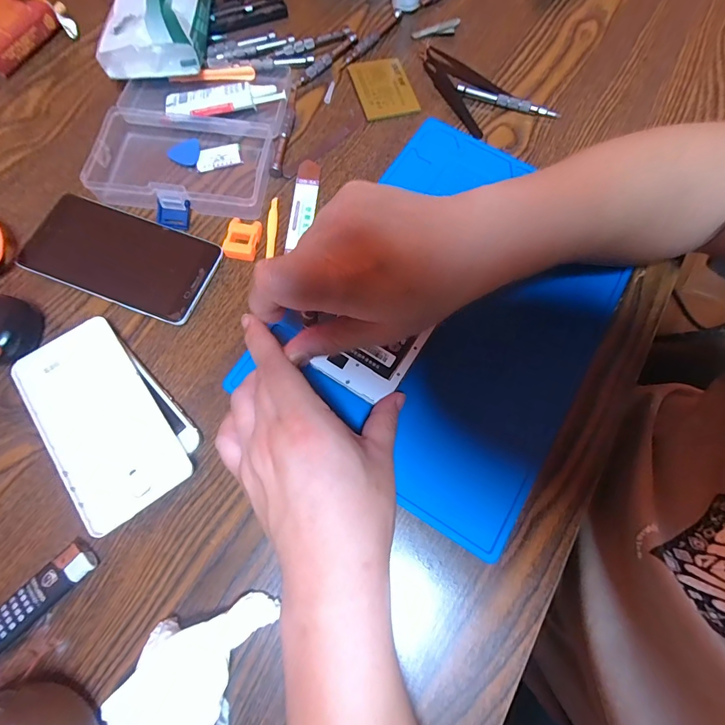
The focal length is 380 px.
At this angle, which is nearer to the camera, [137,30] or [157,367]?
[157,367]

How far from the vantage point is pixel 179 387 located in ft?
0.946

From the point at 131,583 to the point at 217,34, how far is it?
50.7cm

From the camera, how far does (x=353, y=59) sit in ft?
1.303

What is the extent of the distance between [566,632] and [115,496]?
0.359 meters

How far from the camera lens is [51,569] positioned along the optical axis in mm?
240

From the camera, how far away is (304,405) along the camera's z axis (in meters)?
0.211

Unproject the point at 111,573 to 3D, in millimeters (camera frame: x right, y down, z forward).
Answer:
(-164, 138, 249)

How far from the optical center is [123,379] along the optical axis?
0.913 feet

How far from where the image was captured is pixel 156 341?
0.299 metres

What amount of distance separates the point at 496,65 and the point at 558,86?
0.068 m

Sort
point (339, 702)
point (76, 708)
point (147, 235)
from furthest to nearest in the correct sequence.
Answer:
point (147, 235), point (76, 708), point (339, 702)

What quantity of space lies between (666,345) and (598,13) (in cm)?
45.1

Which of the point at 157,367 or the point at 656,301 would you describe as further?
the point at 656,301

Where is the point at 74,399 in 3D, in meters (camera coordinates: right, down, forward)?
(-0.205, 0.026, 0.273)

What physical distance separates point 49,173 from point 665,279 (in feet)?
1.816

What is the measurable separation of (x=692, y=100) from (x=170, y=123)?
0.525 metres

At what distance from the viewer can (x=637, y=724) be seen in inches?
7.97

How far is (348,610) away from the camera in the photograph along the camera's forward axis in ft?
0.605

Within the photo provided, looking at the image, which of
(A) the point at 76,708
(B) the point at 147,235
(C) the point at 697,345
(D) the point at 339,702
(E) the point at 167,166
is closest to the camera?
(D) the point at 339,702

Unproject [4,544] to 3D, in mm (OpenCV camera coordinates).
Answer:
(-237, 120, 253)

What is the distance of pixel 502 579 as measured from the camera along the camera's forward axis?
25.5cm

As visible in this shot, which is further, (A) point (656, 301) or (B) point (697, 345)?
(B) point (697, 345)
